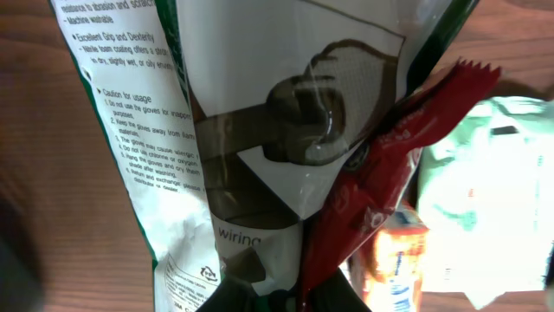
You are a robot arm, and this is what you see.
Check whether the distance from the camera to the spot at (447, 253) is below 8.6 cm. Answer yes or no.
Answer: No
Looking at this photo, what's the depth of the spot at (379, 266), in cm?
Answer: Roughly 13 cm.
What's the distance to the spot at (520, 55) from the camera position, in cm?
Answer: Depth: 15 cm.
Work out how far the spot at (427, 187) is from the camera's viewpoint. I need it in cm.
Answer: Roughly 15 cm.
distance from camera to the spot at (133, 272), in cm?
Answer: The depth is 20 cm.
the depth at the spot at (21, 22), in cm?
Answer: Roughly 16 cm from the viewpoint.
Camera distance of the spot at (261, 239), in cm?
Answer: The spot at (261, 239) sits about 7 cm away.
